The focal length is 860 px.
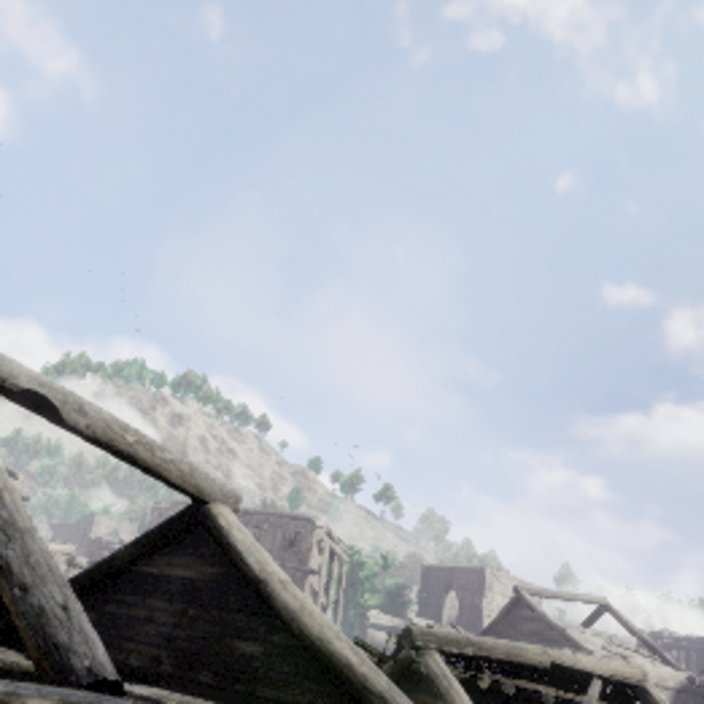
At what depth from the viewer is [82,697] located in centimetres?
458

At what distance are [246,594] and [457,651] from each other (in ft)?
24.6

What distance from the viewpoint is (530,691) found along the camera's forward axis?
56.9ft

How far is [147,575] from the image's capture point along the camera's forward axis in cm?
1174

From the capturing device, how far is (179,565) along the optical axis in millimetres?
11528

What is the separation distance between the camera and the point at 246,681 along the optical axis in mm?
10138

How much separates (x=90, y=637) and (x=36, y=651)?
0.35m

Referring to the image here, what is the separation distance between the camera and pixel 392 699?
902 centimetres

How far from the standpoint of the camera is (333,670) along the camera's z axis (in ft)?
31.1

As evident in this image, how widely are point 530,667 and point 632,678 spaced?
7.27 feet

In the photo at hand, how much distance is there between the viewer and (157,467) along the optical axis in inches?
432

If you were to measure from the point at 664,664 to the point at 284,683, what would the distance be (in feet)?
125

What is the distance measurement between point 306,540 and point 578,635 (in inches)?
567

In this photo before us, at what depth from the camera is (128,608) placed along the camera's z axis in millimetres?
11633

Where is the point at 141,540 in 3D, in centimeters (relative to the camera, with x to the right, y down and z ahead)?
(-300, 265, 1187)

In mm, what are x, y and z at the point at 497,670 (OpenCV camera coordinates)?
(2534, 6029, 17689)

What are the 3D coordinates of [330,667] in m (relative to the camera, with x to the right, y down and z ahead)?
(-0.33, 3.35, 9.51)
